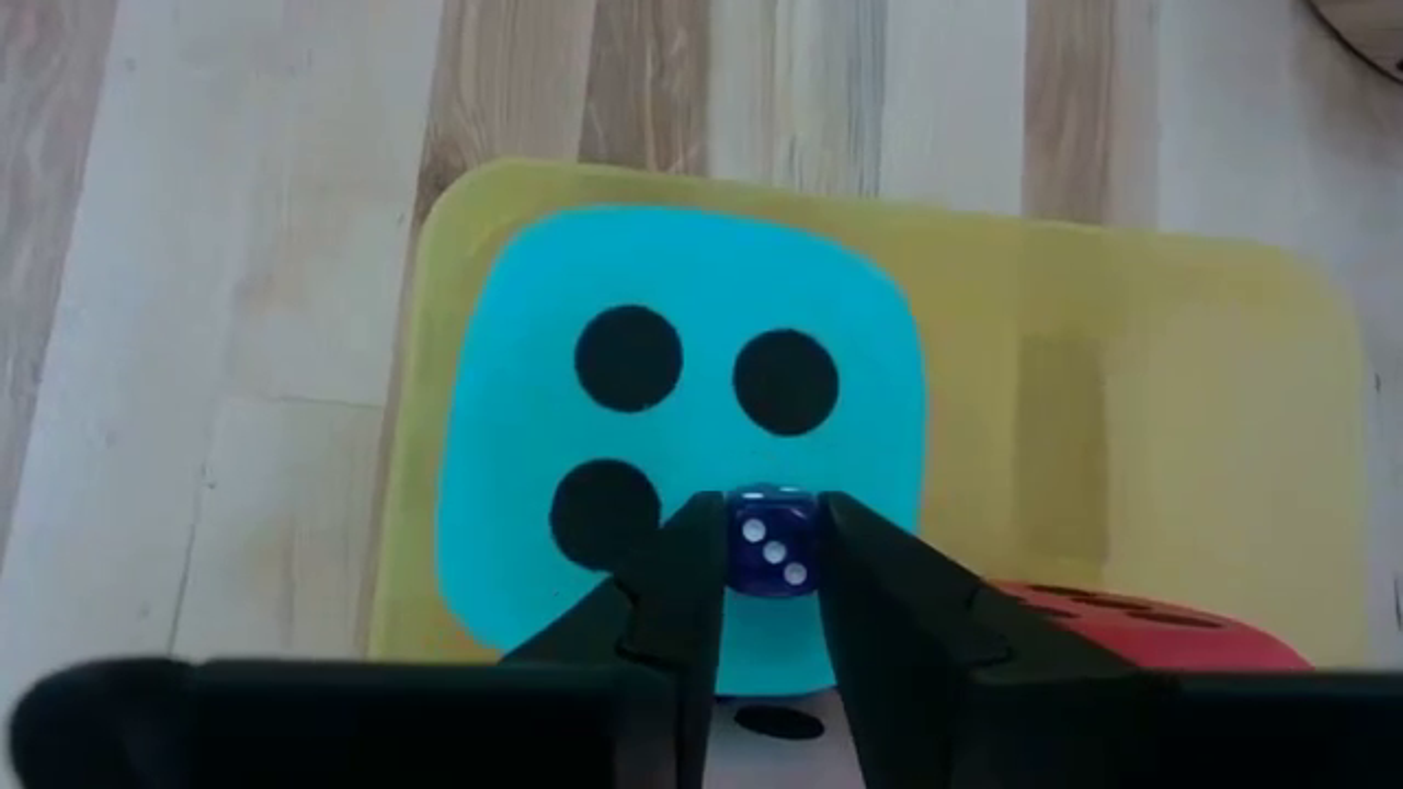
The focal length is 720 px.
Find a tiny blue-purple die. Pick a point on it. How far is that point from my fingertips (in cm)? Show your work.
Where the fingertips would meet: at (774, 517), depth ≈ 10.9 cm
Tiny blue-purple die: at (772, 511), depth ≈ 10.6 cm
Ahead = object depth − fingertip depth = 10.6 − 10.9 = -0.3 cm
Right of the fingertips ≈ -0.1 cm
Down from the fingertips ≈ -0.1 cm
Distance = √(ahead² + right² + down²) = √((-0.3)² + (-0.1)² + (-0.1)²) = 0.3 cm
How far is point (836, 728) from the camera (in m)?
0.126
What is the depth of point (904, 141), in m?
0.211
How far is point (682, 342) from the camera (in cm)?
11.5
